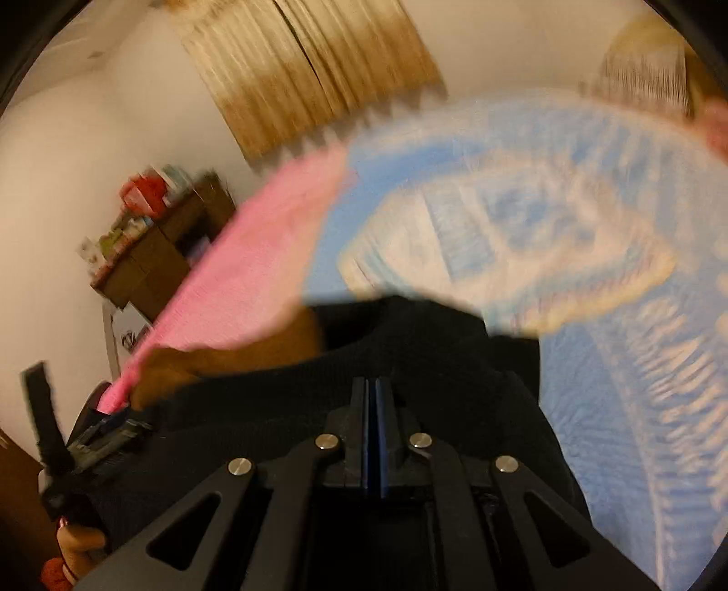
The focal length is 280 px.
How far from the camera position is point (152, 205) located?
4.491ft

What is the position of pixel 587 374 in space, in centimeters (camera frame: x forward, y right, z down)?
(10.6, 11.1, 3.1)

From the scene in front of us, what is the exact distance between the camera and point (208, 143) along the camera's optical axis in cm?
149.1

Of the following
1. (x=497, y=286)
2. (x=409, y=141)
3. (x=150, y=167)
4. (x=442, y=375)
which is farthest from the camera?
(x=150, y=167)

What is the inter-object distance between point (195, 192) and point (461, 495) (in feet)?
6.663

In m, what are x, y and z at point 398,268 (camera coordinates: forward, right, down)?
(0.231, 0.026, -0.038)

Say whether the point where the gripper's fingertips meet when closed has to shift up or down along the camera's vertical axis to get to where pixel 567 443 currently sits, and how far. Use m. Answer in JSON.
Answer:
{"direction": "down", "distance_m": 0.021}

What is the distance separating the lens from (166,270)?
4.020ft

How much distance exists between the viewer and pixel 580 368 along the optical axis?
110mm

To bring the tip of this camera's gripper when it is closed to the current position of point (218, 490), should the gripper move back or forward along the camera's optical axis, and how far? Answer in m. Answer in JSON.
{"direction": "back", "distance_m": 0.074}

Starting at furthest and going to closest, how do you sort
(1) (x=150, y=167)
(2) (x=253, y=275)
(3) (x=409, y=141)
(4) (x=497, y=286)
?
1. (1) (x=150, y=167)
2. (3) (x=409, y=141)
3. (2) (x=253, y=275)
4. (4) (x=497, y=286)

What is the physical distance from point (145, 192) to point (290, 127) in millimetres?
1089

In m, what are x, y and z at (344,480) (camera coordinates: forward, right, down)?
(0.065, -0.006, 0.045)

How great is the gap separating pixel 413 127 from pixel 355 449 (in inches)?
33.04

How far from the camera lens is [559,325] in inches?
5.16

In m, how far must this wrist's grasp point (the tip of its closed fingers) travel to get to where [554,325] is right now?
0.109

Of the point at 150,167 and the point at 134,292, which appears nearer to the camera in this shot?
the point at 134,292

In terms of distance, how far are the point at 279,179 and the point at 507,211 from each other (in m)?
0.827

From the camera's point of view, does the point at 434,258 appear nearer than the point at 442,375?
No

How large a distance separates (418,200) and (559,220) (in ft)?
0.547

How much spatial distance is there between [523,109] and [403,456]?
836mm

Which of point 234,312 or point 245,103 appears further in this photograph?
point 245,103

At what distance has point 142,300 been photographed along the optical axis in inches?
46.39

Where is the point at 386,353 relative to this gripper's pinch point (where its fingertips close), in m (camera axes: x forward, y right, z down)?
(0.012, 0.009, -0.016)

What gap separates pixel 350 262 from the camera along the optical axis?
10.64 inches

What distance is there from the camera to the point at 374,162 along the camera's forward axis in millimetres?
508

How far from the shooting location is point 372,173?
454 millimetres
